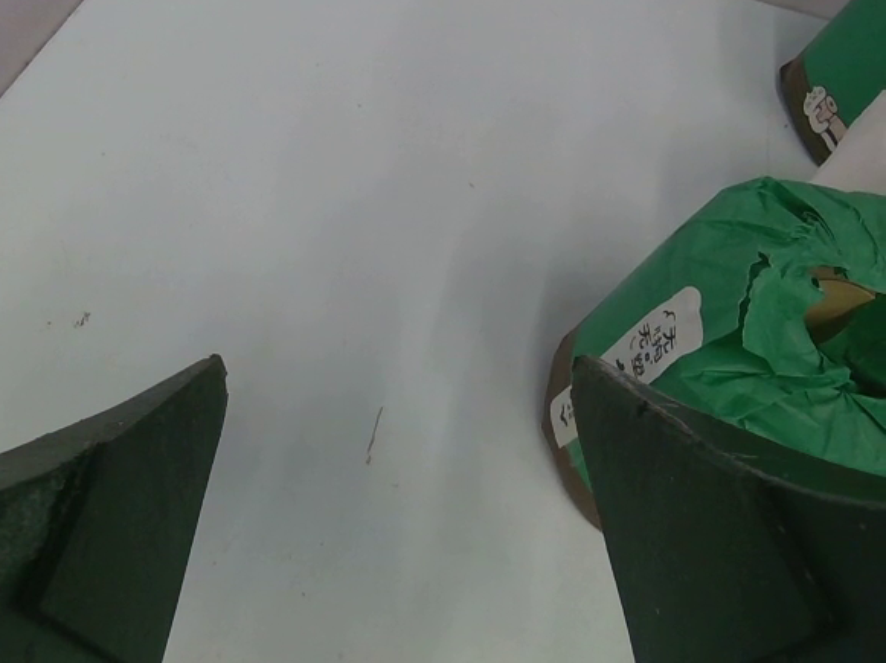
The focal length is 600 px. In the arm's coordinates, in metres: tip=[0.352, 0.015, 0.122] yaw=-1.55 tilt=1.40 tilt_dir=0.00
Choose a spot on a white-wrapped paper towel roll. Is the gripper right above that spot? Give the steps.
White-wrapped paper towel roll: pixel (857, 163)
Where the gripper would land: (370, 478)
Error right in the image ≈ 0.194 m
Error up in the image ≈ 0.111 m
Image right, in the arm's axes = (cos(yaw), sin(yaw)) = (cos(-1.55), sin(-1.55)) = (0.021, -1.000)
Image up, in the arm's axes = (-sin(yaw), cos(yaw)) = (1.000, 0.021)
Move = error right × image right + error up × image up = 0.194 × (0.021, -1.000) + 0.111 × (1.000, 0.021) = (0.115, -0.192) m
Target = tip + move = (0.352, 0.015) + (0.115, -0.192) = (0.467, -0.177) m
Length of the move = √(0.115² + (-0.192)²) = 0.224 m
Lined up (within 0.02 m)? 0.224 ≥ 0.02, so no
